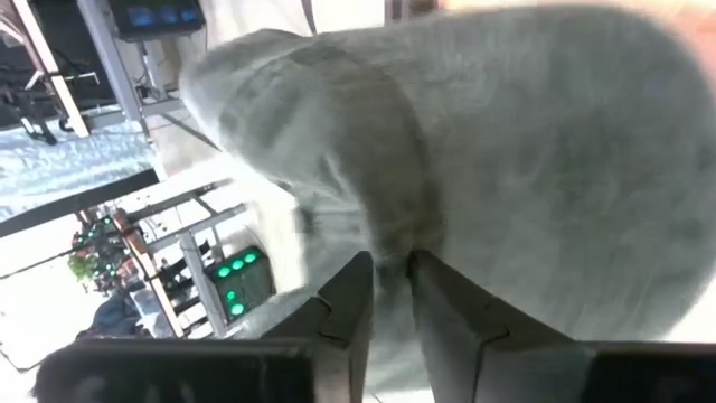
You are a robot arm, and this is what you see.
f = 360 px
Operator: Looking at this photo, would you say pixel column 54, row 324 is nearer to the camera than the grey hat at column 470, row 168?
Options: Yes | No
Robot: No
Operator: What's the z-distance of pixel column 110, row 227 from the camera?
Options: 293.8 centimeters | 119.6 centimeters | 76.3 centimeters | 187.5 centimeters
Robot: 293.8 centimeters
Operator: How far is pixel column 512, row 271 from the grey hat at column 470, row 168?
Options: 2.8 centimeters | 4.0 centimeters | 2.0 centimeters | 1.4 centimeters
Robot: 4.0 centimeters
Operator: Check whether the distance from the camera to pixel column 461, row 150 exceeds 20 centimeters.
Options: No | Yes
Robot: No
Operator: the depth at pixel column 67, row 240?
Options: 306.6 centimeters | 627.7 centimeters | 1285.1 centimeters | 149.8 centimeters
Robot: 306.6 centimeters
